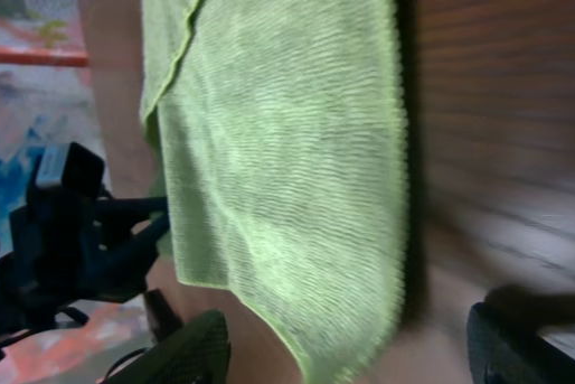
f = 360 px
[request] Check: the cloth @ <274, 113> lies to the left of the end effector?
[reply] Yep
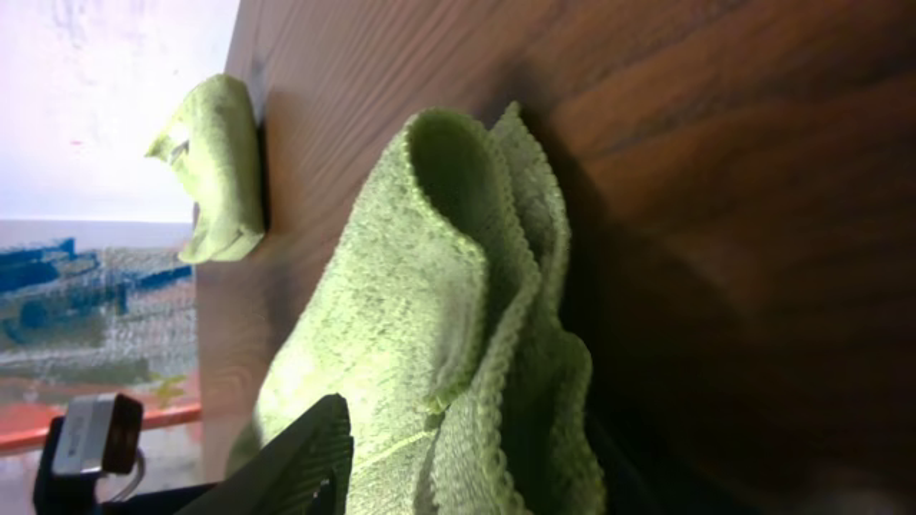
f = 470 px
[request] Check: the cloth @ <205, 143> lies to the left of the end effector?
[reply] Yep
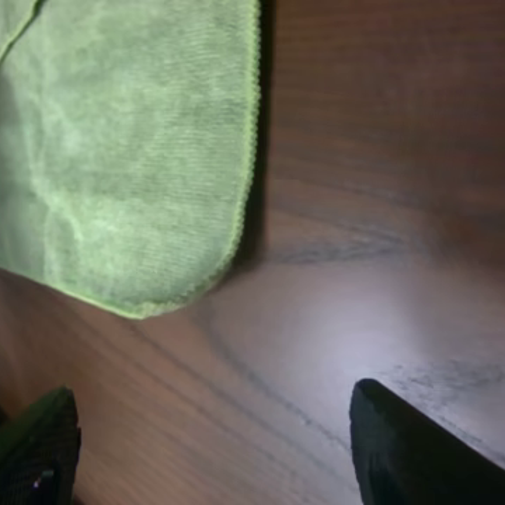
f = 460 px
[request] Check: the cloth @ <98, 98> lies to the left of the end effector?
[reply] Yep
